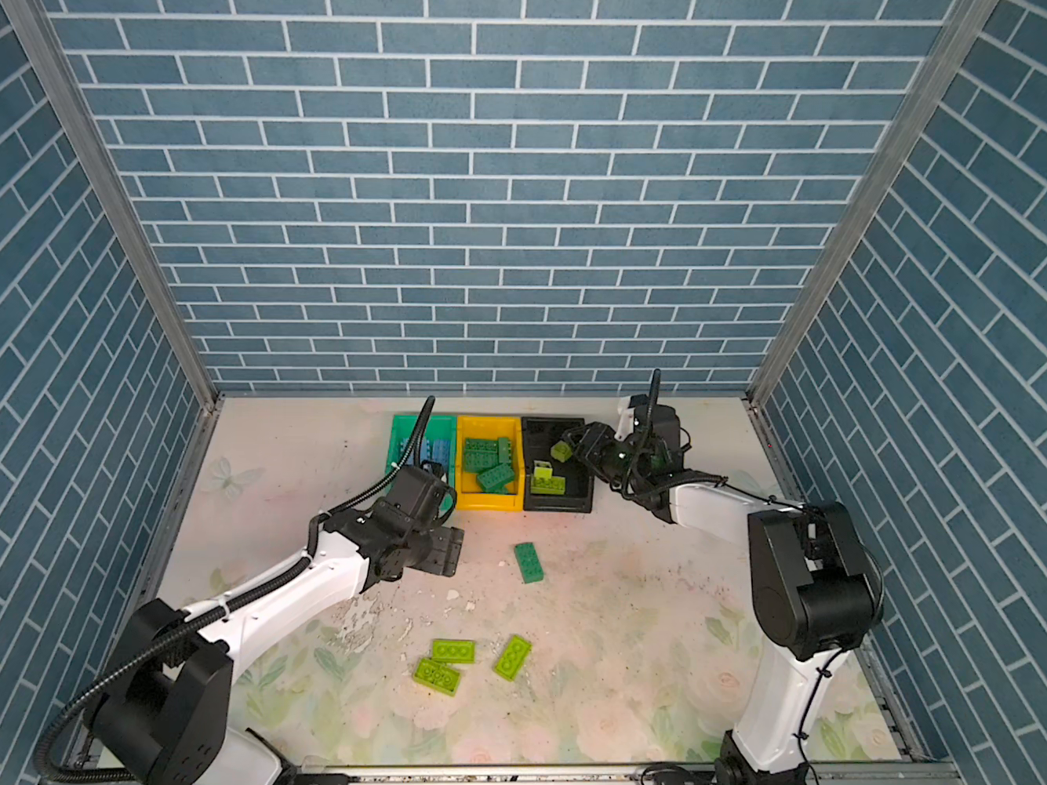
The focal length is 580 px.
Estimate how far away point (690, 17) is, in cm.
75.2
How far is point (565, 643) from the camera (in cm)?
90.0
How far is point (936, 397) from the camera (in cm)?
80.5
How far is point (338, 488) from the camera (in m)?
1.08
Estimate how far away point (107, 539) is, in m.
0.92
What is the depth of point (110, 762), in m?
0.79
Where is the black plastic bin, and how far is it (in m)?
(543, 434), 1.156 m
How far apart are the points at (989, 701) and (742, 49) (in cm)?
90.6
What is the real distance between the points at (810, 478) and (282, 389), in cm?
109.2
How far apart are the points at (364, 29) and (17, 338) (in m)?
0.60
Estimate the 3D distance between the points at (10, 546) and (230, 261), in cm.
56.7
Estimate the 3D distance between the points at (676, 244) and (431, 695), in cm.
84.4
